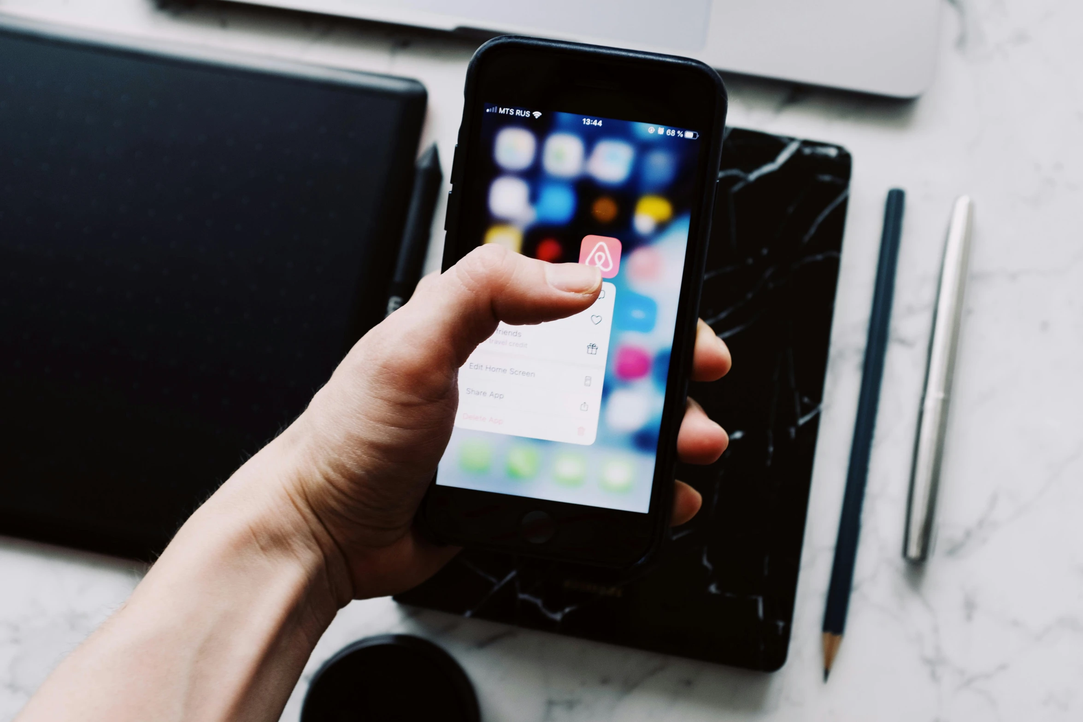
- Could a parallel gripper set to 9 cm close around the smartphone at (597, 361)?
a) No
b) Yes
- b)
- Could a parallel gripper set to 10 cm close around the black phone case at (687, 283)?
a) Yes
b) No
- a)
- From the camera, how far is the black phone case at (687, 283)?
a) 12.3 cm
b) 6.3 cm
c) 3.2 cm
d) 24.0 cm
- d)
